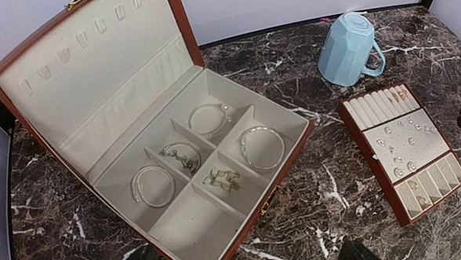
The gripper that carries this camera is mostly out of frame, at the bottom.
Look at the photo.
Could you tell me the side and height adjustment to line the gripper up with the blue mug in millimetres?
right: 157 mm and up: 33 mm
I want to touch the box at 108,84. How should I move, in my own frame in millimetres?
left: 159 mm, up: 7 mm and forward: 207 mm
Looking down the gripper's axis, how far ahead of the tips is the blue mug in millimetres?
approx. 334 mm
